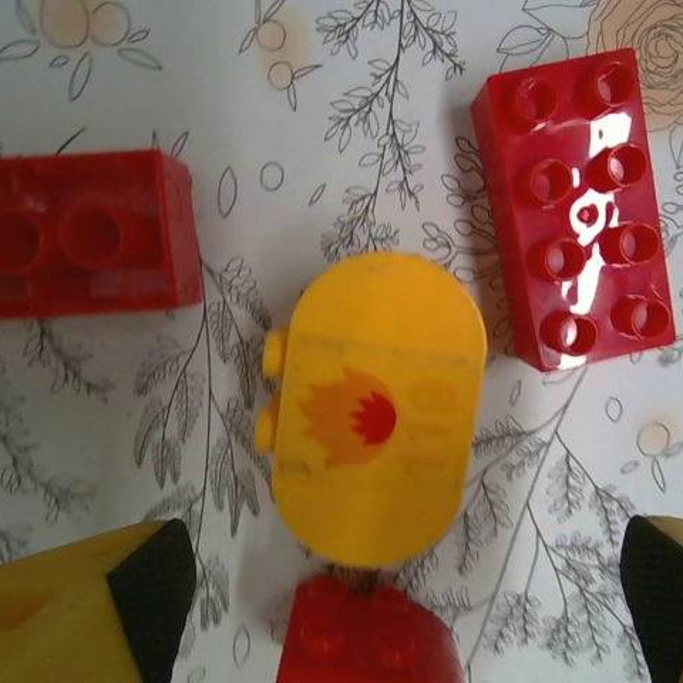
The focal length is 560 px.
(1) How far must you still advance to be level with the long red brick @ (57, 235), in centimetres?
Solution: 3.9
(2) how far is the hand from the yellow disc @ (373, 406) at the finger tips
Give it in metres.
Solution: 0.026
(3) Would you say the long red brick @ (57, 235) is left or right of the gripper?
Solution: left
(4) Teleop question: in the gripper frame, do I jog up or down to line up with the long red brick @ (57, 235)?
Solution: up
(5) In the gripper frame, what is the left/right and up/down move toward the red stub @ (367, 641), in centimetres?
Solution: left by 0.8, down by 4.2
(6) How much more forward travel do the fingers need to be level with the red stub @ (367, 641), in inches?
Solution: 0.5
